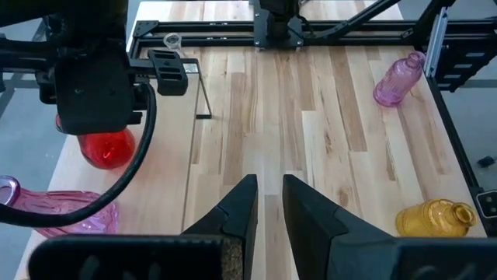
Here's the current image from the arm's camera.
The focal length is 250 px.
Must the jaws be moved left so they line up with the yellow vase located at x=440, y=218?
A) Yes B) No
B

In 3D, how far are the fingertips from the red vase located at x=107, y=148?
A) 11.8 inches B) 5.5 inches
A

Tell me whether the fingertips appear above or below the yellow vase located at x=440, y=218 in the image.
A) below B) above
B

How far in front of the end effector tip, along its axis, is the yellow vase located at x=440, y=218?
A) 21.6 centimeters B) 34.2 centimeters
A

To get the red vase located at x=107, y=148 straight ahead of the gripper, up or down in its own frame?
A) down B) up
A

